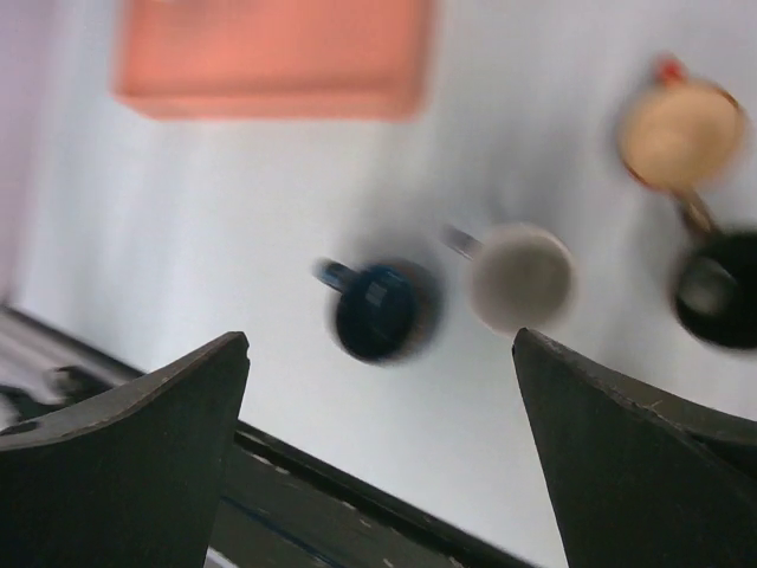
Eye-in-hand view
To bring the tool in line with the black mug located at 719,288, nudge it right.
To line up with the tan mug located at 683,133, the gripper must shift right.
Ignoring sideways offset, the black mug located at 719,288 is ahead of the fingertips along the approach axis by 3.5 inches.
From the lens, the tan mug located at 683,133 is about 10.9 inches away.
